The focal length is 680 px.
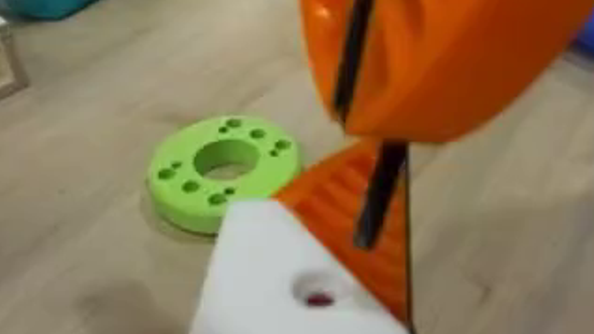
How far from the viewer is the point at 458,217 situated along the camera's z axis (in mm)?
397

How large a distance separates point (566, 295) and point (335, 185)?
0.224 metres

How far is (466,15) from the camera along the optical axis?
8.2cm

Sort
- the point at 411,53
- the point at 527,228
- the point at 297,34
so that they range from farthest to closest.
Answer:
1. the point at 297,34
2. the point at 527,228
3. the point at 411,53

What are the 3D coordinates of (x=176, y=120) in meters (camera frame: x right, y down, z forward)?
(-0.080, -0.032, 0.479)

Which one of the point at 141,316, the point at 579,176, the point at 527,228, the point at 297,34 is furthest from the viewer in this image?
the point at 297,34

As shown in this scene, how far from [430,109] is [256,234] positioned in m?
0.087

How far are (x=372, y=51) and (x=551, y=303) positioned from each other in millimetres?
291

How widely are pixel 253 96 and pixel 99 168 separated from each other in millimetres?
116

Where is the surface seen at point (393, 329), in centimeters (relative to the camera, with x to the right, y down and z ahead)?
(2.0, 3.4, 14.4)

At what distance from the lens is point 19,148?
1.519 feet

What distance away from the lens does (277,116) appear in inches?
18.85

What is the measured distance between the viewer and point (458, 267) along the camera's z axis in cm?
36.9

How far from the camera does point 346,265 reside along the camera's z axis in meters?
0.165

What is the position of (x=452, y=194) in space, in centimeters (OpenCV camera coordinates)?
(9.6, 1.8, 41.2)

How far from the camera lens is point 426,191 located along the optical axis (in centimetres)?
41.5

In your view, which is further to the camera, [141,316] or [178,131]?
[178,131]

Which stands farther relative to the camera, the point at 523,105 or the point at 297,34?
the point at 297,34

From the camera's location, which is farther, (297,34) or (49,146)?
(297,34)

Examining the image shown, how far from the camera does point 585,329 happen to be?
13.13 inches

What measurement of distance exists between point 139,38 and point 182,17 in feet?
0.146

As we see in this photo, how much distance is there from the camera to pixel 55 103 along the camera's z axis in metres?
0.499
